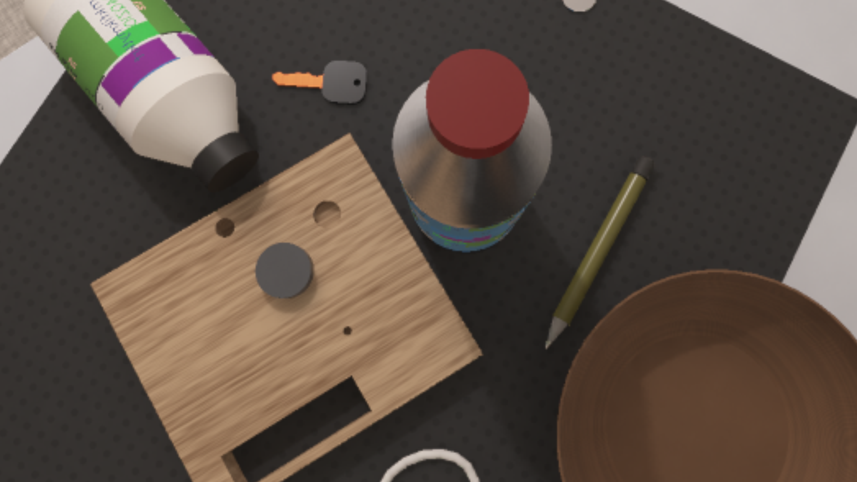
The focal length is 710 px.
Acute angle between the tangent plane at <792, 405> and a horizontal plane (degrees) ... 36°
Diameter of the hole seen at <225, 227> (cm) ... 1.0 cm
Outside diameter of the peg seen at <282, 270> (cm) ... 2.7 cm
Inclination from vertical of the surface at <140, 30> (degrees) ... 65°
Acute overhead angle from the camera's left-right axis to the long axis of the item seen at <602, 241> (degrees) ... 60°
